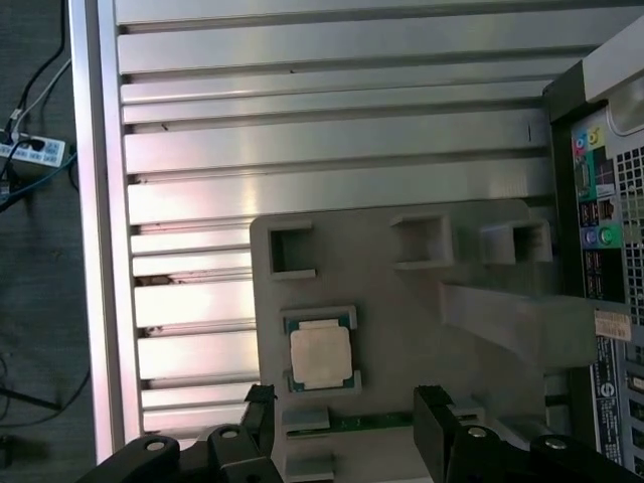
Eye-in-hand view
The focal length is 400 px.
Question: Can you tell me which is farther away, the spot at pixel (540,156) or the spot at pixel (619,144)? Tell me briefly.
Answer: Farther: the spot at pixel (540,156)

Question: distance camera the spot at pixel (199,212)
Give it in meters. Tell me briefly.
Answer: Roughly 0.309 metres.

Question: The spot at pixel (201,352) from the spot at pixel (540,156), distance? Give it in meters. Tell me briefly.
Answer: Just about 0.311 metres.

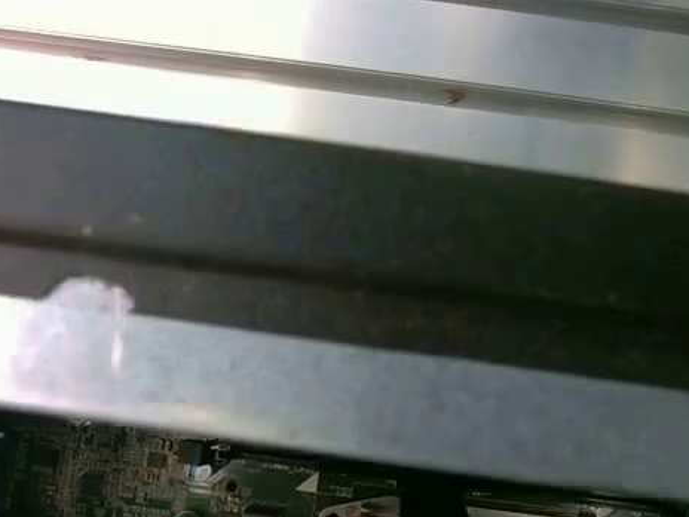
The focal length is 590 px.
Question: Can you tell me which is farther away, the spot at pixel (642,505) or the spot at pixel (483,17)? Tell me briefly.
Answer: Farther: the spot at pixel (483,17)

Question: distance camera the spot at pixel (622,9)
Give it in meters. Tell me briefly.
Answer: Roughly 0.214 metres.

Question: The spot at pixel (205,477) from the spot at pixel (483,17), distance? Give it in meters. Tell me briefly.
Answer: Just about 0.186 metres.

